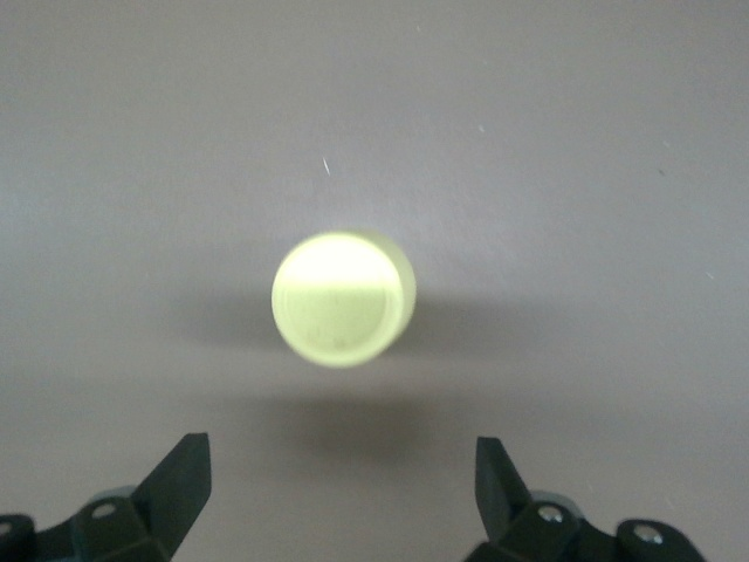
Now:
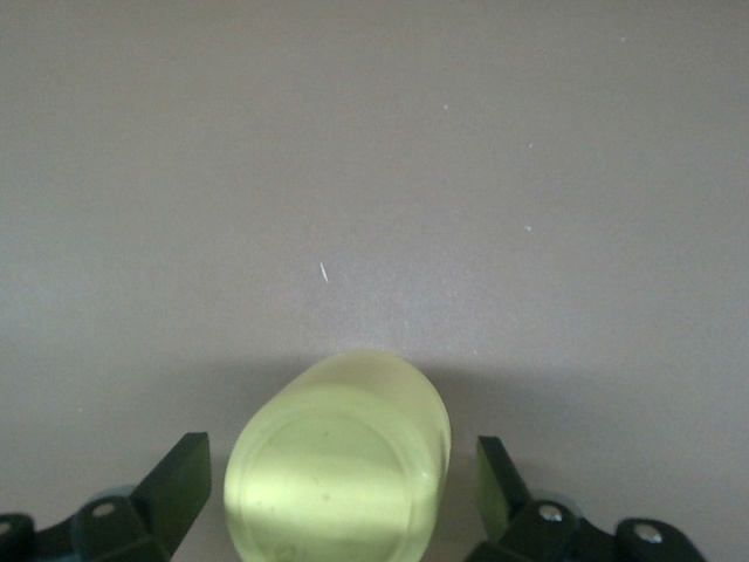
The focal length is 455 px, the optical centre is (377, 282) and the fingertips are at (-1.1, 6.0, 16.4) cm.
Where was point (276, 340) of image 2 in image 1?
[292, 221]
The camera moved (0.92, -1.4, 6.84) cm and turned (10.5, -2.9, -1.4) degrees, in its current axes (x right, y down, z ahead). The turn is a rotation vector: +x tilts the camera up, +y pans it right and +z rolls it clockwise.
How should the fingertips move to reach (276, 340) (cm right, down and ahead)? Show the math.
Match in image 1: (292, 221)
Lens distortion: small
Corrected for the turn = (292, 221) rotated by (-10.5, 2.9, 1.4) degrees = (317, 303)
Parallax in x = 317 − 276 = 41 px
Pixels from centre = 317 − 377 = -60 px
Depth = (focal length × move right − pixels from centre × move ahead) ÷ parallax = (455 × 0.92 − (-60) × 6.84) ÷ 41 = (418.6 − (-410.4)) ÷ 41 = 829 ÷ 41 = 20.2 cm
Right of the camera = (x − centre x) × depth ÷ focal length = (276 − 377) × 20.2 ÷ 455 = -4.5 cm
Down from the camera = (y − centre y) × depth ÷ focal length = (340 − 282) × 20.2 ÷ 455 = 2.6 cm
From the fingertips = (right, down, depth) − fingertips = (-4.5, 2.6, 20.2) − (-1.1, 6.0, 16.4) = (-3.4, -3.4, 3.8) cm
Would closing now pinch that exact spot? no
